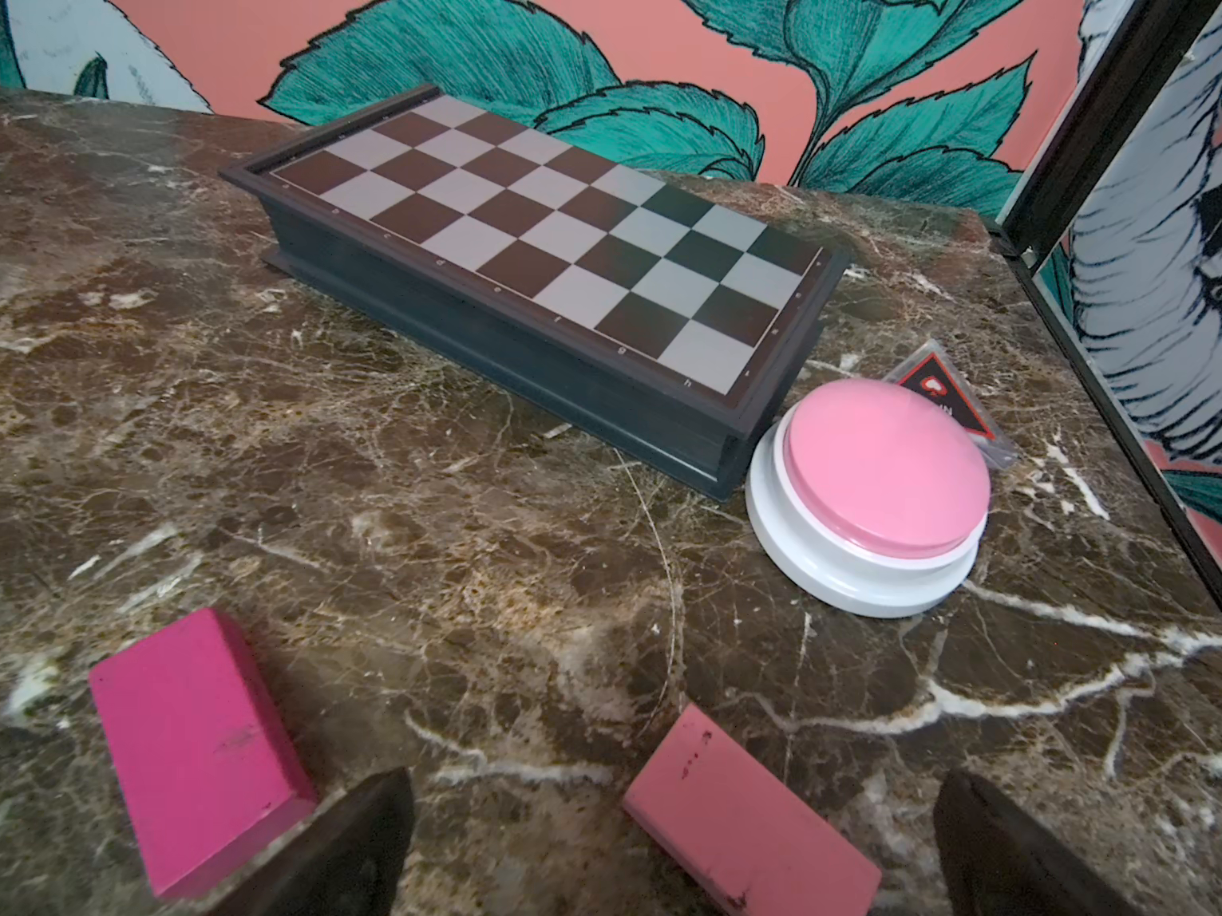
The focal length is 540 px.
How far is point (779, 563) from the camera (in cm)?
19.1
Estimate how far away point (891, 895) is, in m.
0.144
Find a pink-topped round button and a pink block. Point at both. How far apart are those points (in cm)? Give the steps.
Pink-topped round button: pixel (880, 460), depth ≈ 18.2 cm
Pink block: pixel (210, 772), depth ≈ 12.9 cm
Difference across the image ≈ 19.6 cm
Depth difference = 18.2 - 12.9 = 5.3 cm
Straight-line distance = sqrt(difference across the image^2 + depth difference^2) = sqrt(19.6^2 + 5.3^2) = 20.3 cm
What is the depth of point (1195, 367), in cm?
30.3
